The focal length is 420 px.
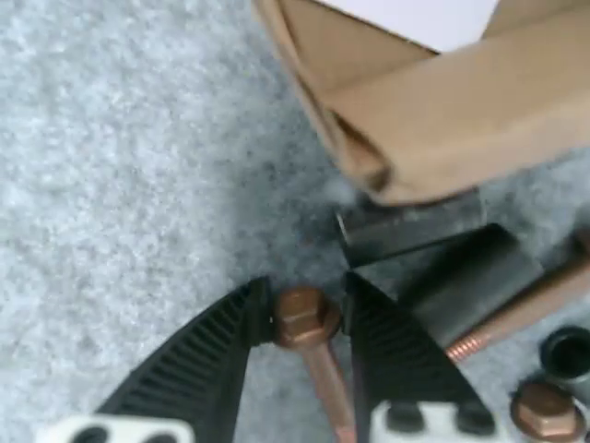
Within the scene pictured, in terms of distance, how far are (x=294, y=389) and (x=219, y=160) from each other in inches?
3.06

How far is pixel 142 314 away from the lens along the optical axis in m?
0.123

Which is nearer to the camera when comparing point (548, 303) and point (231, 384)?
point (231, 384)

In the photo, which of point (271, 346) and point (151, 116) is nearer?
point (151, 116)

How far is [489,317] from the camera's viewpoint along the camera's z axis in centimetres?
11.9

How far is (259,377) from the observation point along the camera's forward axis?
13.3cm

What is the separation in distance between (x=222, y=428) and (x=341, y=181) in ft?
0.215

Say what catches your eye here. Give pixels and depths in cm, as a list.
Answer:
- copper bolt (304, 317): 11.1 cm

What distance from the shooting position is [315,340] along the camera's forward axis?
110 mm

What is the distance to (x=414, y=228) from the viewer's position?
100mm

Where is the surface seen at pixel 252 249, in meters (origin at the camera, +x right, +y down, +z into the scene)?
(-0.012, 0.008, 0.118)

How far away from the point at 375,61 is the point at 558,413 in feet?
0.380

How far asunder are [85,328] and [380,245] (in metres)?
0.090

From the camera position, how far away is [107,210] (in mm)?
112

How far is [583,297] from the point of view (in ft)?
0.421

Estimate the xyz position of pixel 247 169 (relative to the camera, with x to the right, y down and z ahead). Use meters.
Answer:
(-0.012, -0.014, 0.110)

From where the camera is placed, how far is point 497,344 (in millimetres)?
133
